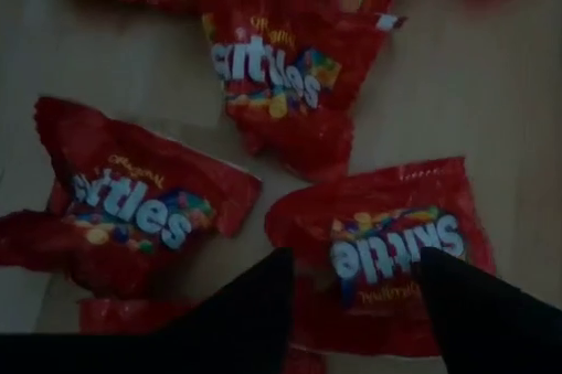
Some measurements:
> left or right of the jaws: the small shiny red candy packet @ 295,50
Left, that's it.
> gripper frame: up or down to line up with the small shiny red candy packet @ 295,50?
It's up.
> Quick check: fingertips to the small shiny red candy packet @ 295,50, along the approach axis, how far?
Still 35 millimeters.
